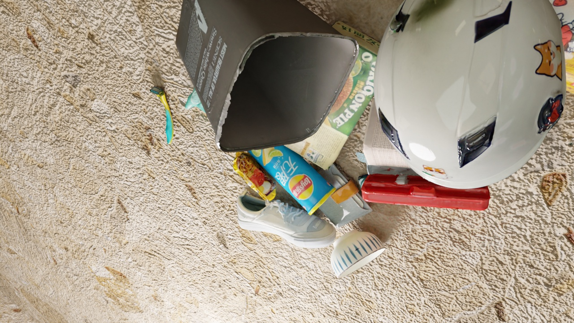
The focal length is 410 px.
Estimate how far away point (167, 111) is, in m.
0.897
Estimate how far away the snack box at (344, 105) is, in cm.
71.0
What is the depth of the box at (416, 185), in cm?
68.5
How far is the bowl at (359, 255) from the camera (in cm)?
85.0
